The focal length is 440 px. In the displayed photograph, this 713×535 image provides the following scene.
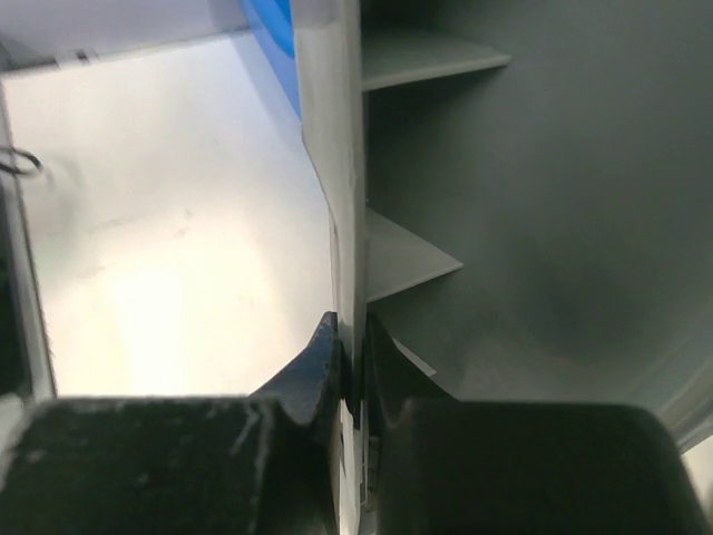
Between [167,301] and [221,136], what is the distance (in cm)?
17.4

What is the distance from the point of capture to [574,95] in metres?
0.134

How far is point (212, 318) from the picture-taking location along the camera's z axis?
335mm

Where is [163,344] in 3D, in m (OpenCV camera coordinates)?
(-0.145, 0.055, 0.322)

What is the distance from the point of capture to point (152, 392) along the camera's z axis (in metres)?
0.305

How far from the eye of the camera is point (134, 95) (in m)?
0.429

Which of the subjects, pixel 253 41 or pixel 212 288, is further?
pixel 253 41

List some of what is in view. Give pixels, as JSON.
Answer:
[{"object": "rim wall", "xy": [334, 144]}]

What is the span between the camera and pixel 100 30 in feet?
1.647

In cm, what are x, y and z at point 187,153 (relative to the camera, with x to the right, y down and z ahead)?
(-16.0, -11.0, 40.4)

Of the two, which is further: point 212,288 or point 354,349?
point 212,288

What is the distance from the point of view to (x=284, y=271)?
36.0 centimetres

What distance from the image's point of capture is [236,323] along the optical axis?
0.335m

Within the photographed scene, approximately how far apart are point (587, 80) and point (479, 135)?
0.122 ft

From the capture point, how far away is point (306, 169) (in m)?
0.410

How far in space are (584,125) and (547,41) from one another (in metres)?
0.029

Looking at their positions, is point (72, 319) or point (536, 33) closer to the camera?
point (536, 33)

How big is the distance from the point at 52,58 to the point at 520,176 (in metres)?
0.565
